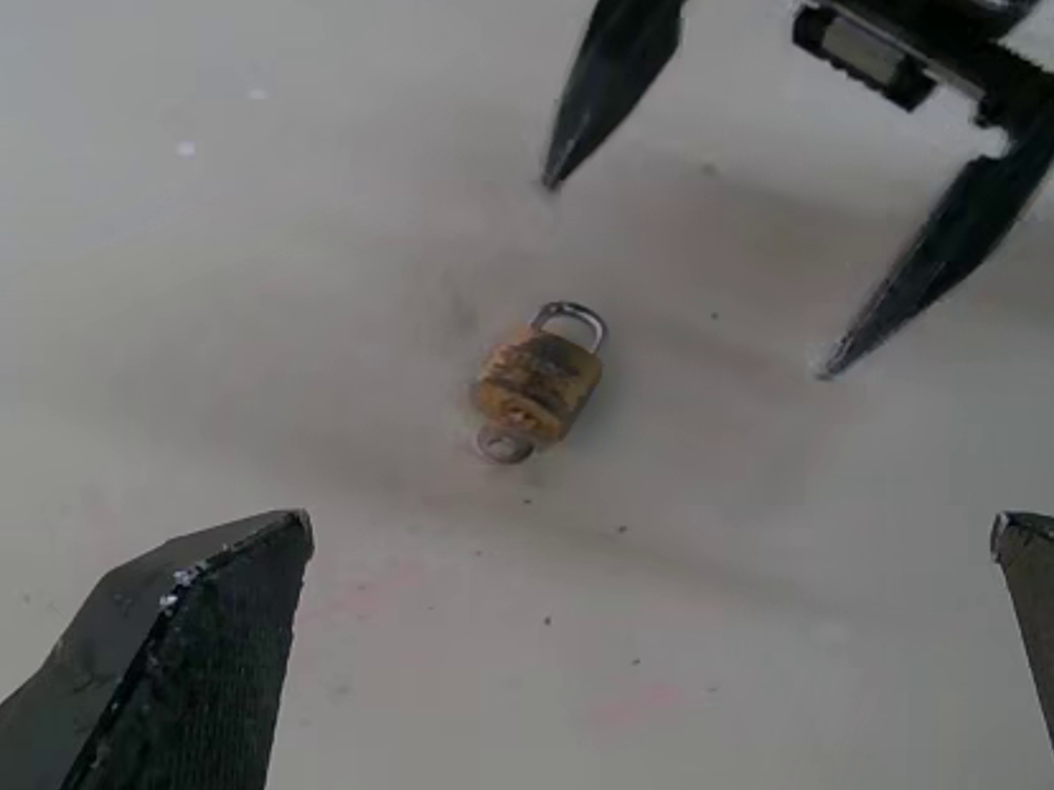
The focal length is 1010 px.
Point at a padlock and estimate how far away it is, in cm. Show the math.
Pixel: (537, 384)
Edges: (494, 353), (580, 411)
Apparent size = √((580 − 494)² + (411 − 353)²) = 104 px
True size ≈ 2.3 cm
Distance from the camera = focal length × true size / apparent size = 1010 × 2.3 / 104 = 22.3 cm
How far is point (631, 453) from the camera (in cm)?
22.2
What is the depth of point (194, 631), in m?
0.074
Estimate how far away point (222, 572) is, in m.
0.079
